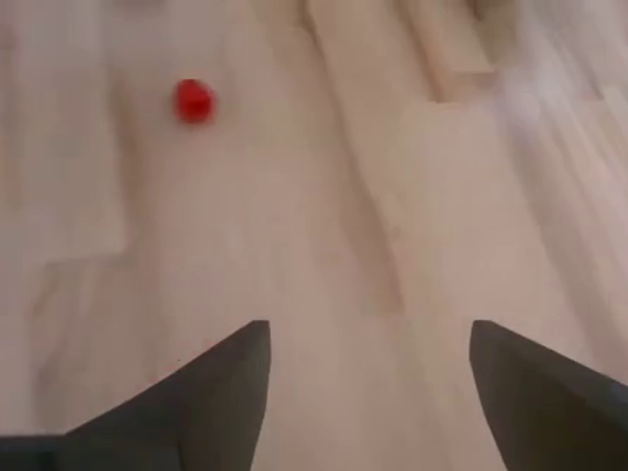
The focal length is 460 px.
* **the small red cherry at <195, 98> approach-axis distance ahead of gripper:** 17.4 cm
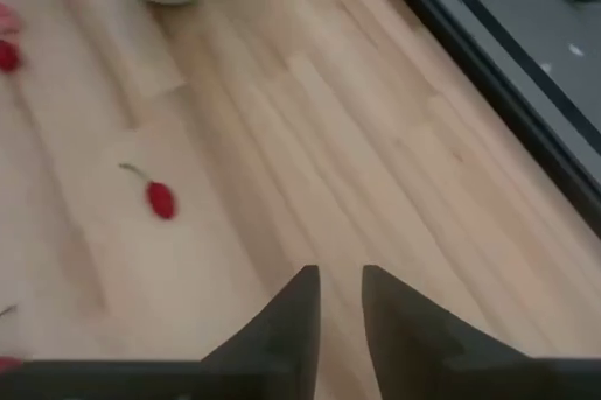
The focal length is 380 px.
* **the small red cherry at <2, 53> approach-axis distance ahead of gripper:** 28.1 cm
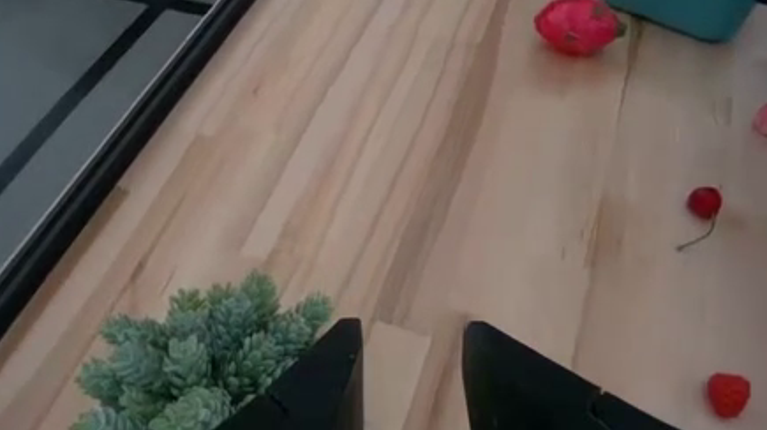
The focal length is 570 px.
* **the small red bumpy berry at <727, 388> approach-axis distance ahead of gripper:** 20.7 cm
